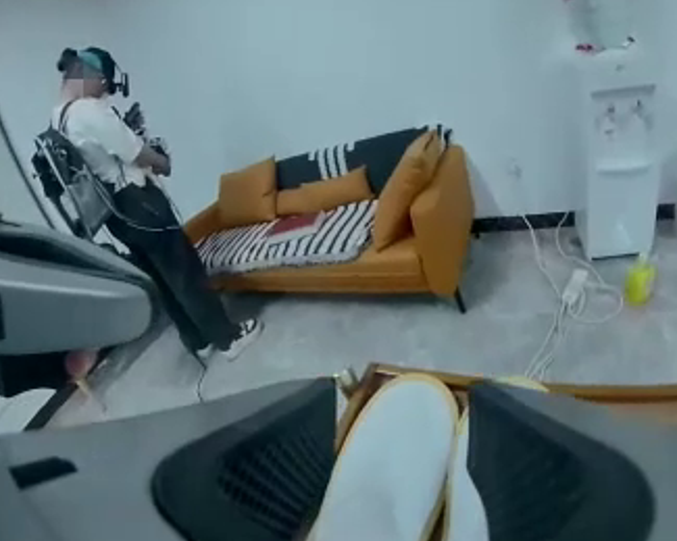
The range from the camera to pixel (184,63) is 1.8 m.
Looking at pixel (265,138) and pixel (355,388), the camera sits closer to pixel (355,388).
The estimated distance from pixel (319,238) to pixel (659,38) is 1.7 m.
